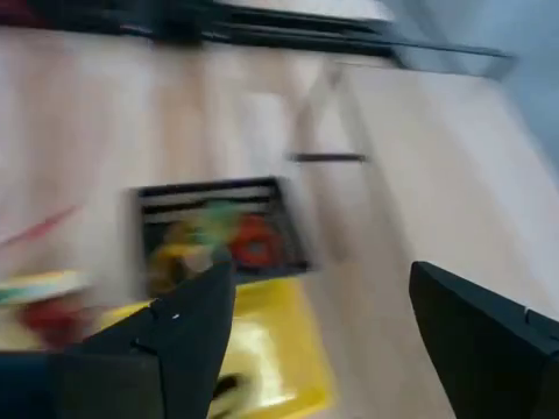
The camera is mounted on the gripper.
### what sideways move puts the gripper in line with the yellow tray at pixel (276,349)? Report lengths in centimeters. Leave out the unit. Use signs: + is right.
-2.2

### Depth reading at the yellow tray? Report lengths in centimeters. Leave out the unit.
35.7

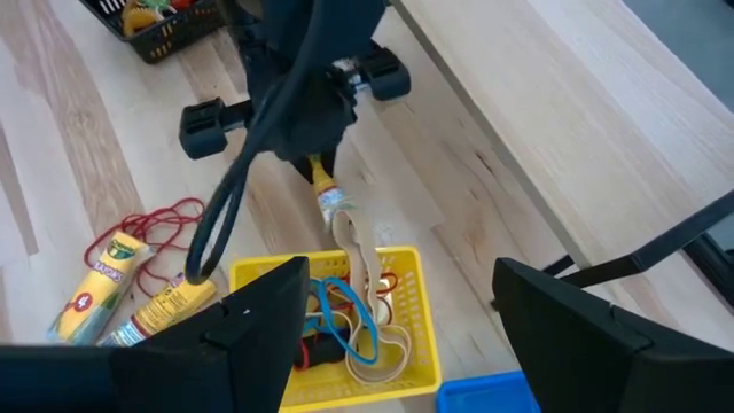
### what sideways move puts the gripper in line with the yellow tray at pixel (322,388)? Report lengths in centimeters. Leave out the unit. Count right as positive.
-4.7

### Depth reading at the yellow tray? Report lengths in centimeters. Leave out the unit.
29.9

